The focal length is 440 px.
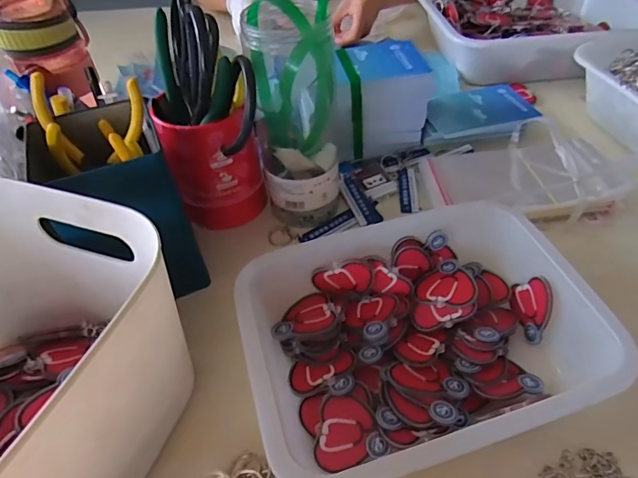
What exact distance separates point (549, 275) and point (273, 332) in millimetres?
222

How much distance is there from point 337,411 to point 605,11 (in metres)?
0.778

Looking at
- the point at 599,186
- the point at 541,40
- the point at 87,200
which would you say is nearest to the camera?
the point at 87,200

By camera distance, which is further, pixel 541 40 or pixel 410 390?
pixel 541 40

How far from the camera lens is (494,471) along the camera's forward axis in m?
0.293

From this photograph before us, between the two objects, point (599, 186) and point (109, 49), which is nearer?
point (599, 186)

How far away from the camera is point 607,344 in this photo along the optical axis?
0.293 meters

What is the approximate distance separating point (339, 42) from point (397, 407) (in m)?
0.576

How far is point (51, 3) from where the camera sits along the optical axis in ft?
1.465

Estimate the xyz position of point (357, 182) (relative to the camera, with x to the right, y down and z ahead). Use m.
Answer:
(0.044, -0.063, 0.499)

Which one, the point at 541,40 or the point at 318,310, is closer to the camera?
the point at 318,310

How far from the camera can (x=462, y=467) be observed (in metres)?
0.297

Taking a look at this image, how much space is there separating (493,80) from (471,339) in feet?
1.476

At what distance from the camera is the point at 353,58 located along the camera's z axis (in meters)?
0.497

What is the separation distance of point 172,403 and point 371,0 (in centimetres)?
65.3

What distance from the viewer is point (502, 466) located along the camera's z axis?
0.968 feet

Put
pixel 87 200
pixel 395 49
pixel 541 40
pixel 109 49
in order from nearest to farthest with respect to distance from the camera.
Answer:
1. pixel 87 200
2. pixel 395 49
3. pixel 541 40
4. pixel 109 49

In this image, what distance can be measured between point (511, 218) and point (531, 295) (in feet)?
0.219

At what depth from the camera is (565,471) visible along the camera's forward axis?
0.948 feet

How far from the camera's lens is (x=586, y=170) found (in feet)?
1.460

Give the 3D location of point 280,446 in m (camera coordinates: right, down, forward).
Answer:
(-0.022, 0.121, 0.261)

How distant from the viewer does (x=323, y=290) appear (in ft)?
1.237

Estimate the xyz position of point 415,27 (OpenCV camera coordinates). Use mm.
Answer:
(172, -375, 776)
